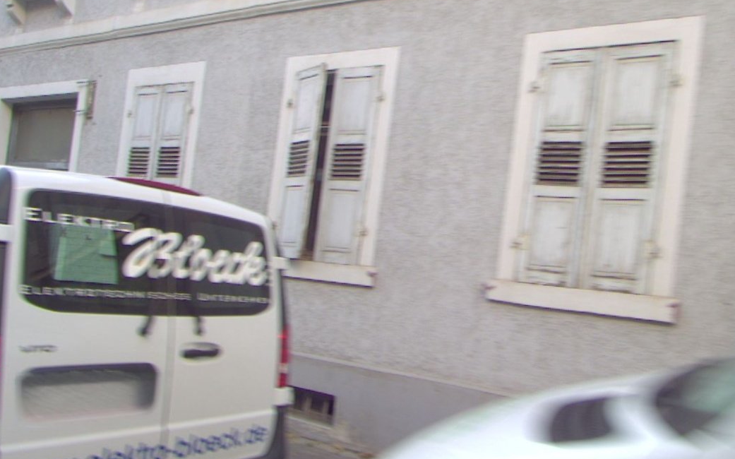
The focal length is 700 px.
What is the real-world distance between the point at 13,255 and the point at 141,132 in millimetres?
5828

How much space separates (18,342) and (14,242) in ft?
1.27

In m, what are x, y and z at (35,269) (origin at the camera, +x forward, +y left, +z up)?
(3.07, 1.36, -0.18)

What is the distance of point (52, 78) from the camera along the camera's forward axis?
32.7 feet

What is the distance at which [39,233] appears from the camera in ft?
10.1

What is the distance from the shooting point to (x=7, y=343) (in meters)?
2.92

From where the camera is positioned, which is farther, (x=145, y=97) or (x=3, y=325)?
(x=145, y=97)

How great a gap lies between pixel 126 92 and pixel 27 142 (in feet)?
9.33

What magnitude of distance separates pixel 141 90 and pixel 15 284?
608cm

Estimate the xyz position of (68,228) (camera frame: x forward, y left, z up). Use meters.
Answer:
(3.11, 1.24, -0.01)

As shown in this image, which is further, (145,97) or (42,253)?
(145,97)

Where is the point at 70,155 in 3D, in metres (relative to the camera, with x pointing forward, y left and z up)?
(9.39, 3.67, 0.83)

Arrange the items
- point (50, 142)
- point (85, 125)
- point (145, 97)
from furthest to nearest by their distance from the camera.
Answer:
point (50, 142)
point (85, 125)
point (145, 97)

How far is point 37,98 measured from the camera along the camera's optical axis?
1012cm

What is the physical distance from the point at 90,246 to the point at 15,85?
8.23m

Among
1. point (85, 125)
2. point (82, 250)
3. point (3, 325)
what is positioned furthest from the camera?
point (85, 125)

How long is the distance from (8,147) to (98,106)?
2416 mm

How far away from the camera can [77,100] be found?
9436mm

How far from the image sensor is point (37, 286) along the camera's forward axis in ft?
9.84

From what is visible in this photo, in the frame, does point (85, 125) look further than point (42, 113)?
No

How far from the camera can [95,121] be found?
30.2 feet

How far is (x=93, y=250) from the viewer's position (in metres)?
3.19

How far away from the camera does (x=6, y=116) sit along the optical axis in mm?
10792
